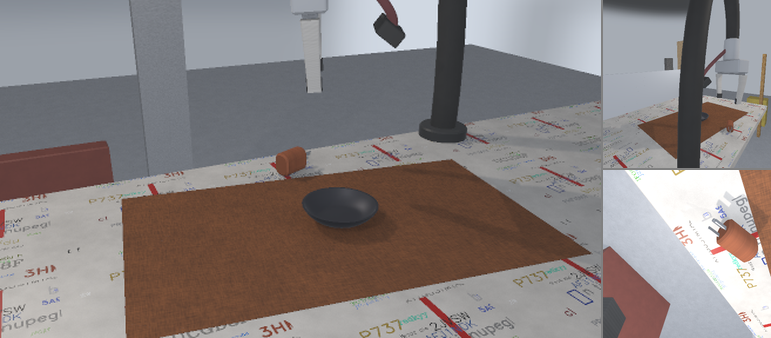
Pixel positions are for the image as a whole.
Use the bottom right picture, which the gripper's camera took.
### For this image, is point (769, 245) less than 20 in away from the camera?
yes

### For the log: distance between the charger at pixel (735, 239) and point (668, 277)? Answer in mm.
1404 mm

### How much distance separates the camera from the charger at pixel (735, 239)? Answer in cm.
20.6 cm

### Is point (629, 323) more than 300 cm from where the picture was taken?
no

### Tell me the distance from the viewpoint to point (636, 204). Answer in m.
1.231 m

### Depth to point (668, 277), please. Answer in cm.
158.2 cm

